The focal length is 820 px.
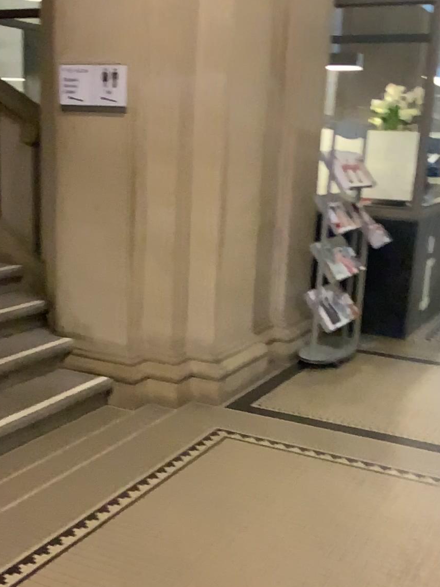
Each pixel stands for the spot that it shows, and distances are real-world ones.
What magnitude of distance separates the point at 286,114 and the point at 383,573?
289cm

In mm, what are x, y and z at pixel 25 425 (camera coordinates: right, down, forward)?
(-950, 647, 3937)

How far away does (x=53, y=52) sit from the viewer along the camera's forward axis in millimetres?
4377

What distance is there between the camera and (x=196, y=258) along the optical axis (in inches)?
181

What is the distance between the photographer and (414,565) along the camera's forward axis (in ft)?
9.77

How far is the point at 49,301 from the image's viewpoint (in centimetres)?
479

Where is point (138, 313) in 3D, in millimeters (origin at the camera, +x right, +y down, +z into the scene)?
(-461, 112, 4608)

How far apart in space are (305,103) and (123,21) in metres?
1.24

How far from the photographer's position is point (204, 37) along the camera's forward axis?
4.37 metres

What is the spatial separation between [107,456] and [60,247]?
135cm

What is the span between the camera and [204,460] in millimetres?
3829

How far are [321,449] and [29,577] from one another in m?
1.79

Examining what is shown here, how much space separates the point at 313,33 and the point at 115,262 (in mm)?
1814

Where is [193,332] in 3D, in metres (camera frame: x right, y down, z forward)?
(-0.16, 0.22, 4.67)

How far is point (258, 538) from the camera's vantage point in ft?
10.2

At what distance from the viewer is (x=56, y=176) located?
452 cm

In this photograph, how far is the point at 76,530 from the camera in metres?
3.05
